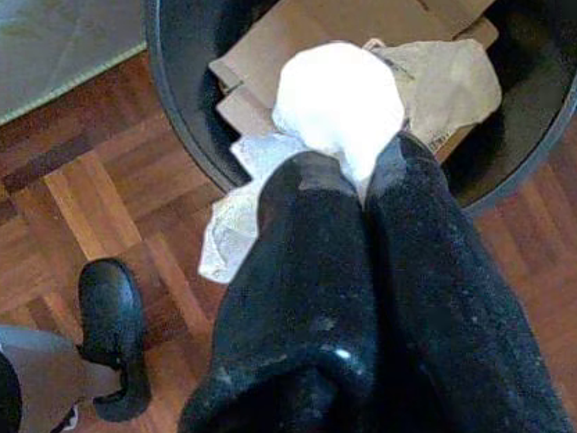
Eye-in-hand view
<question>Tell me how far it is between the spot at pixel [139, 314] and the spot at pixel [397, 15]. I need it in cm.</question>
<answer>45.1 cm</answer>
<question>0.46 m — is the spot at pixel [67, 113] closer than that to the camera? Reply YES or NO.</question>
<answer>NO</answer>
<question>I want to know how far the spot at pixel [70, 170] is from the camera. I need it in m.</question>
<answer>0.694 m</answer>
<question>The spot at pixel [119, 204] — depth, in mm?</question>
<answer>688 mm</answer>
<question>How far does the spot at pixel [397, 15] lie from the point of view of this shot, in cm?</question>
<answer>46.2 cm</answer>
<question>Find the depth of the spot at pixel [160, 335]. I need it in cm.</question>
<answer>68.6 cm</answer>
